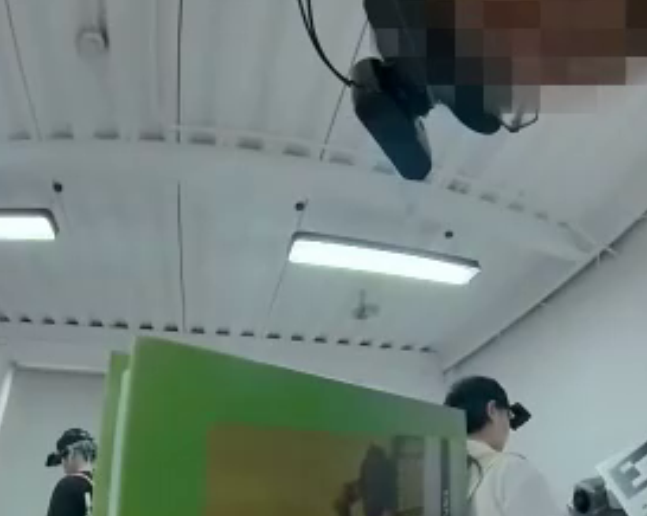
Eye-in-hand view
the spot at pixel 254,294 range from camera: 2.63 meters
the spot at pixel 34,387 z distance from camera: 2.37 meters
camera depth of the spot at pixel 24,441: 2.05 meters
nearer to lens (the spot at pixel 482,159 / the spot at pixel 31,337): the spot at pixel 482,159
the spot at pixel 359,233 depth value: 2.25 meters
